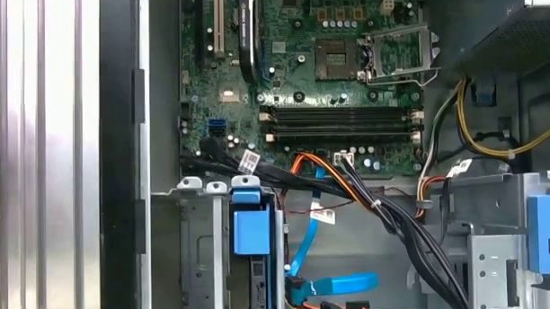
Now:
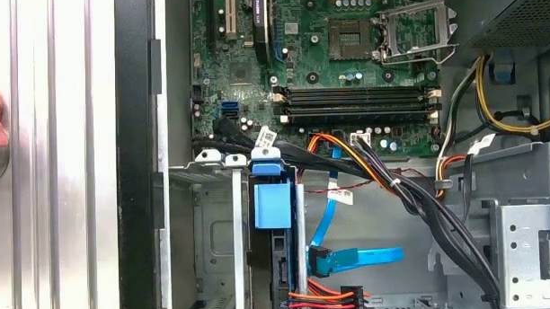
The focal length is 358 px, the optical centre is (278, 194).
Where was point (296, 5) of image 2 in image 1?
[283, 25]
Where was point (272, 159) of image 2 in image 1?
[252, 187]
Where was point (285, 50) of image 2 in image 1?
[272, 69]
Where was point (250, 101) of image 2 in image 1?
[237, 118]
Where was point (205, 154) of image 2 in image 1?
[187, 182]
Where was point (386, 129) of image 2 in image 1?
[370, 149]
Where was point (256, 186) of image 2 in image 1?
[236, 213]
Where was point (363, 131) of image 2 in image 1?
[347, 151]
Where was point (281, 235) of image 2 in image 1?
[260, 260]
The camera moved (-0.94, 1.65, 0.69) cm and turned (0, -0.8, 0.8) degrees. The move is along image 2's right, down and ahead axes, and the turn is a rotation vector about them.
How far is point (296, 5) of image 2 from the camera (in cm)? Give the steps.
In image 1: (283, 25)
Lens distortion: small
Corrected for the turn = (283, 25) rotated by (0, 0.8, -0.8) degrees = (286, 25)
Shift in y = 25 - 5 = 20 px
Pixels from centre = 25 - 194 = -169 px
Depth = (focal length * move down - pixels from centre * move ahead) / shift = (358 * 1.65 - (-169) * 0.69) / 20 = (590.7 - (-116.61)) / 20 = 707.31 / 20 = 35.4 cm
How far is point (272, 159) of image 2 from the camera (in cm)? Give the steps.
In image 1: (252, 187)
Lens distortion: small
Corrected for the turn = (252, 187) rotated by (0, 0.8, -0.8) degrees = (257, 187)
Shift in y = 187 - 159 = 28 px
Pixels from centre = 187 - 194 = -7 px
Depth = (focal length * move down - pixels from centre * move ahead) / shift = (358 * 1.65 - (-7) * 0.69) / 28 = (590.7 - (-4.83)) / 28 = 595.53 / 28 = 21.3 cm
